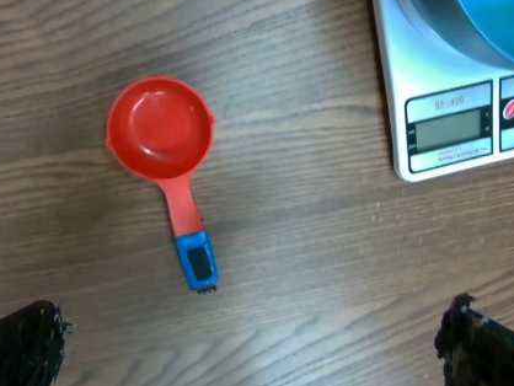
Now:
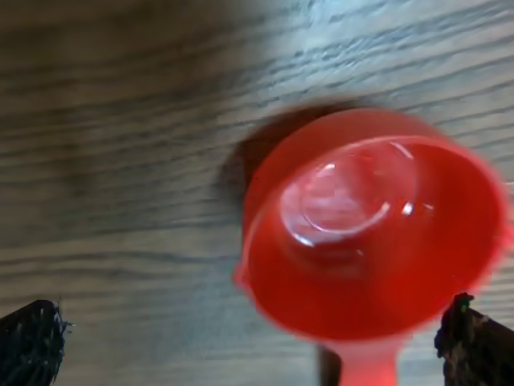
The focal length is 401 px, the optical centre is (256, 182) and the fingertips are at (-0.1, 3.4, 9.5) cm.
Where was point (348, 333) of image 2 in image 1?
[167, 175]
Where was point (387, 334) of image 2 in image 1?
[184, 172]
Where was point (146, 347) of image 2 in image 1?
[79, 220]
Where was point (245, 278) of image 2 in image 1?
[111, 141]
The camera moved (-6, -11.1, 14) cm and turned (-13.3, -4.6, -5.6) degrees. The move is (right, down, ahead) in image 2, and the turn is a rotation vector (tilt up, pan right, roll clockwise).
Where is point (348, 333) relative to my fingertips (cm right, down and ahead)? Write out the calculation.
In image 1: (167, 175)
Lens distortion: small
Corrected for the turn = (167, 175) rotated by (13.3, 4.6, 5.6) degrees = (204, 73)
Shift in y = 73 - 333 = -260 px
Pixels from centre = 73 - 182 = -109 px
Depth = (focal length * move down - pixels from centre * move ahead) / shift = (401 * (-11.1) - (-109) * 14) / (-260) = (-4451.1 - (-1526)) / (-260) = -2925.1 / (-260) = 11.3 cm
Right of the camera = (x - centre x) * depth / focal length = (348 - 256) * 11.3 / 401 = 2.6 cm
Down from the camera = (y - centre y) * depth / focal length = (333 - 182) * 11.3 / 401 = 4.3 cm
Offset = (right, down, depth) - fingertips = (2.6, 4.3, 11.3) - (-0.1, 3.4, 9.5) = (2.7, 0.9, 1.8) cm
Between the fingers? maybe
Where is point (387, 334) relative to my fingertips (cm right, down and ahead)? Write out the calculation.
In image 1: (184, 172)
Lens distortion: small
Corrected for the turn = (184, 172) rotated by (13.3, 4.6, 5.6) degrees = (221, 72)
Shift in y = 72 - 334 = -262 px
Pixels from centre = 72 - 182 = -110 px
Depth = (focal length * move down - pixels from centre * move ahead) / shift = (401 * (-11.1) - (-110) * 14) / (-262) = (-4451.1 - (-1540)) / (-262) = -2911.1 / (-262) = 11.1 cm
Right of the camera = (x - centre x) * depth / focal length = (387 - 256) * 11.1 / 401 = 3.6 cm
Down from the camera = (y - centre y) * depth / focal length = (334 - 182) * 11.1 / 401 = 4.2 cm
Offset = (right, down, depth) - fingertips = (3.6, 4.2, 11.1) - (-0.1, 3.4, 9.5) = (3.7, 0.8, 1.6) cm
Between the fingers? maybe
